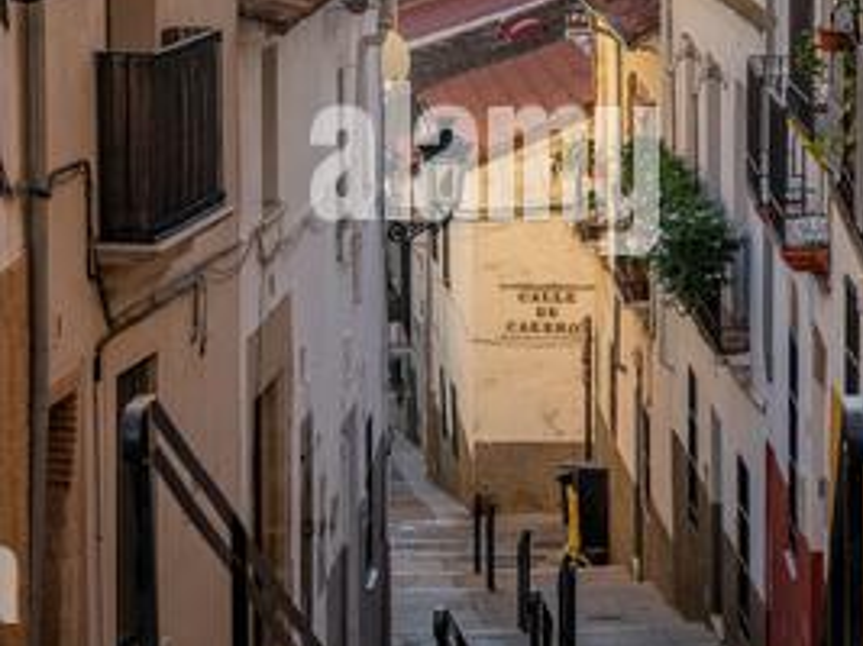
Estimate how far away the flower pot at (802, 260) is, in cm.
2299.2
